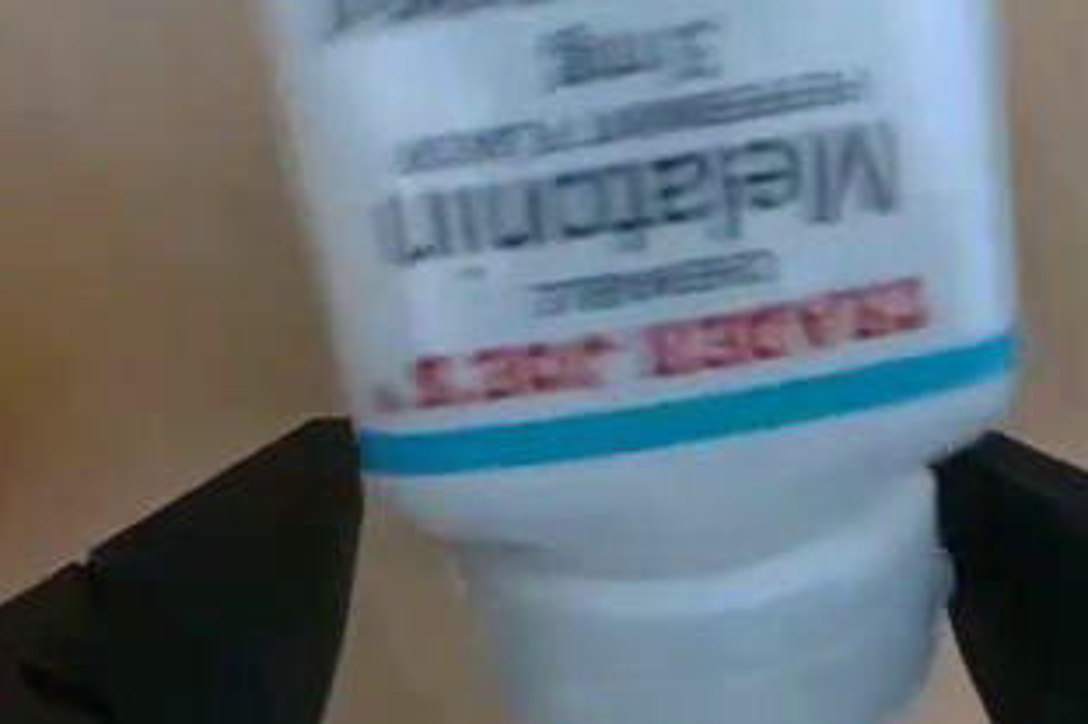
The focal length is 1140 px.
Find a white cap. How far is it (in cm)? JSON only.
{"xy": [722, 676], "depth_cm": 8.6}
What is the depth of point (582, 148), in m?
0.073
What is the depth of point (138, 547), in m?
0.076
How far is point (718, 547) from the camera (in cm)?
8.2
